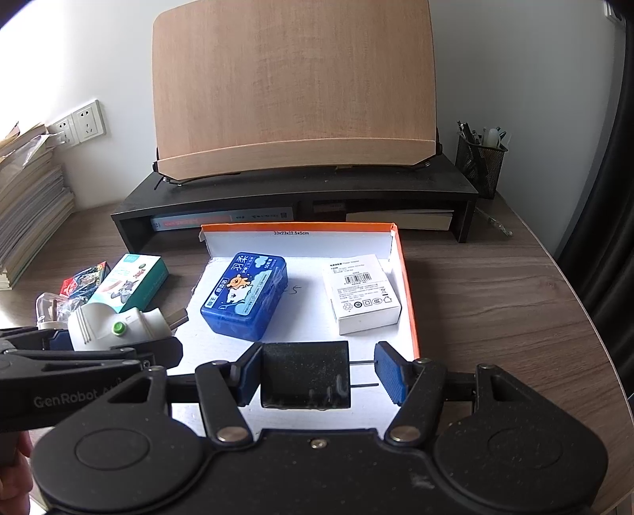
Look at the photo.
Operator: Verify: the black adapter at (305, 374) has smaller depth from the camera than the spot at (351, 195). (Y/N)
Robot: Y
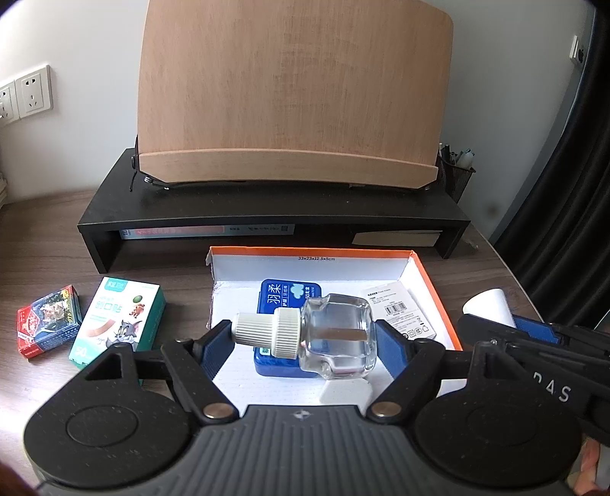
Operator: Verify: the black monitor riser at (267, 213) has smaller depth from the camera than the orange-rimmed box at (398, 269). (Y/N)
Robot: Y
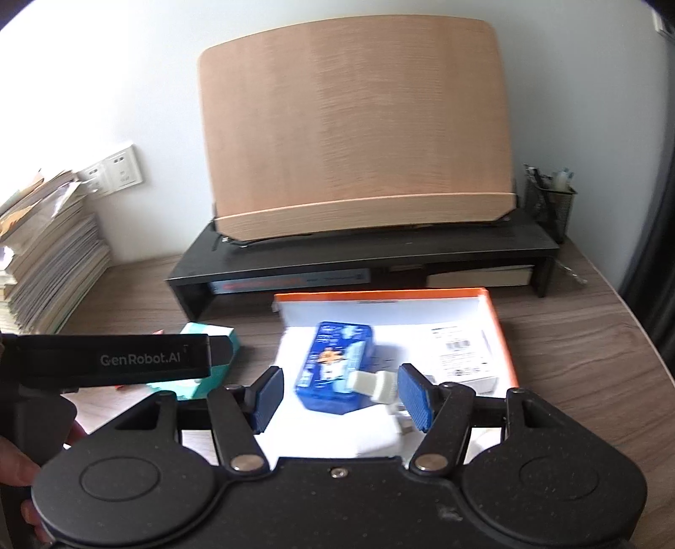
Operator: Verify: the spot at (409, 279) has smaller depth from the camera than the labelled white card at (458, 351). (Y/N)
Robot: N
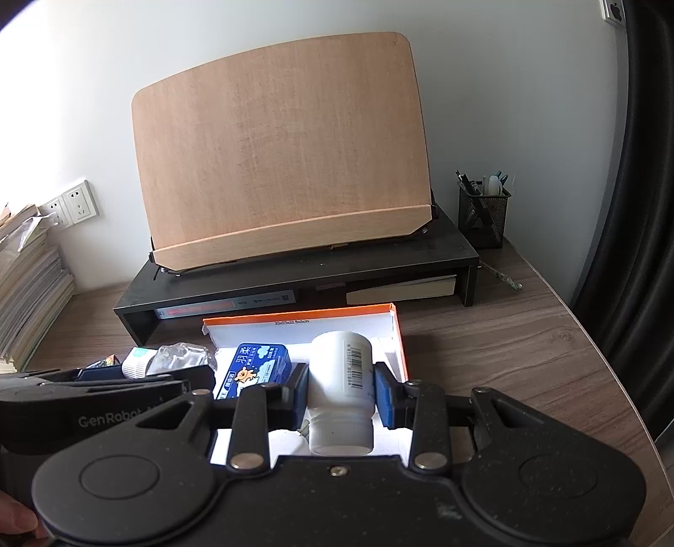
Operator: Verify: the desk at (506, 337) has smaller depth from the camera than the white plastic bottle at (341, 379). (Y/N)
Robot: N
